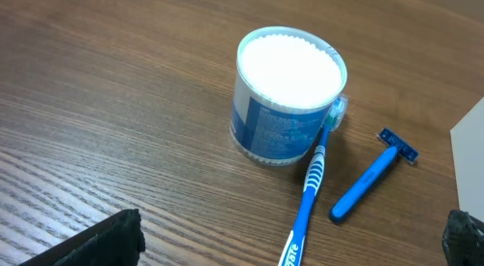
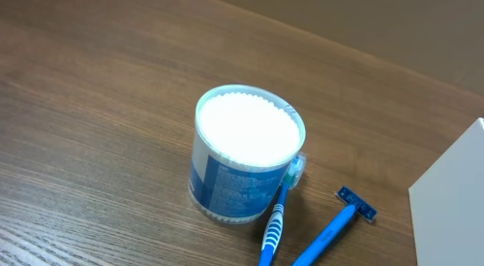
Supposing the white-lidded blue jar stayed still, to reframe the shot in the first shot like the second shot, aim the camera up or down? up
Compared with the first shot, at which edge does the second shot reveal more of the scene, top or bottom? top
